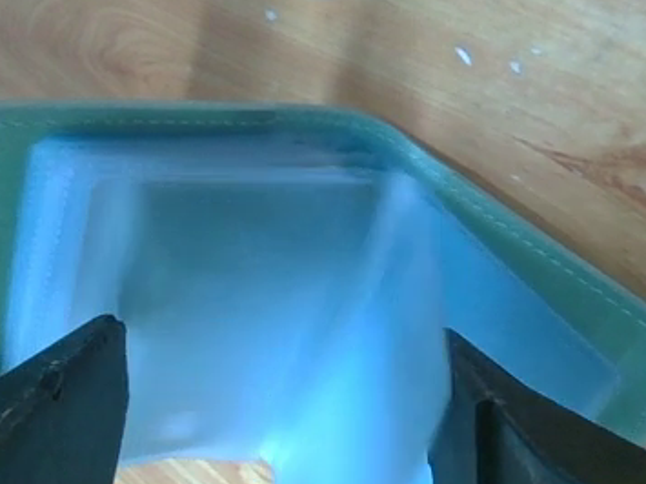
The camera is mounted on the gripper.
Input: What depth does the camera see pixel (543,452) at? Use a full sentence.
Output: Measured from the camera, pixel (543,452) is 0.083 meters away.
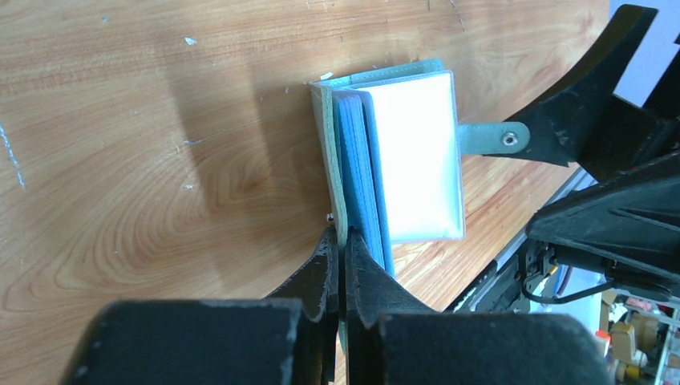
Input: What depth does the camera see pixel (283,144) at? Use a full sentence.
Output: Measured from the camera, pixel (283,144) is 0.172 meters away.
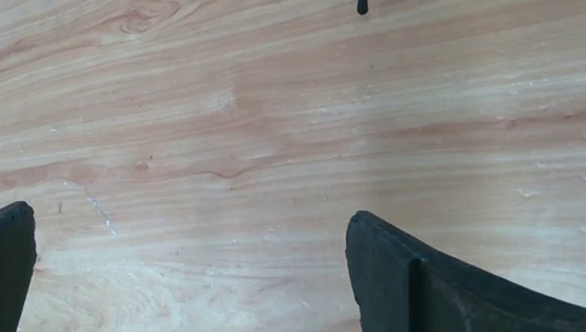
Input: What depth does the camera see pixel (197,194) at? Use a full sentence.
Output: Measured from the camera, pixel (197,194) is 0.307 meters away.
